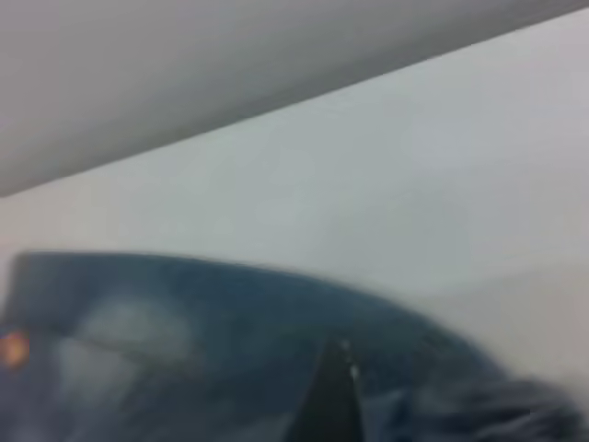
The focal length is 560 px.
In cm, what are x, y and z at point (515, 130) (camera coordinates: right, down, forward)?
(11.8, -5.0, 29.5)

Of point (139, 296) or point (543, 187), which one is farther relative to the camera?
point (139, 296)

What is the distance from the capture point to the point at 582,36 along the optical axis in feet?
0.98

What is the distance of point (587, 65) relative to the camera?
0.29 meters

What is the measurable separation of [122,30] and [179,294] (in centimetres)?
20.2

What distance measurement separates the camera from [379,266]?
0.32 metres

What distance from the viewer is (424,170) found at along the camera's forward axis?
0.32m

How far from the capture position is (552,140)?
0.28 meters

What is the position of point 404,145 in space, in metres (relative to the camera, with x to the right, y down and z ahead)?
(0.069, -0.048, 0.335)

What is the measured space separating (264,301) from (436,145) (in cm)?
14.3

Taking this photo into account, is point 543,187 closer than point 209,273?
Yes

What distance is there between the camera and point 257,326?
1.165ft

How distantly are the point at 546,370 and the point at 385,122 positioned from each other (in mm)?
173

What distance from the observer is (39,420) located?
1.487ft

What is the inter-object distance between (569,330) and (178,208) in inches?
11.79

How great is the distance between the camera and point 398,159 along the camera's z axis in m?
0.34

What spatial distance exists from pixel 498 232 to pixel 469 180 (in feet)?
0.12

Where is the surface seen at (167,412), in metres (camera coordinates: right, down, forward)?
(-0.080, 0.123, 0.373)

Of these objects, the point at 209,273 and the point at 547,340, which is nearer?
the point at 547,340

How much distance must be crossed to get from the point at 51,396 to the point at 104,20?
29.7 cm

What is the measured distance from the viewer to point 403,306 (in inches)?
11.86
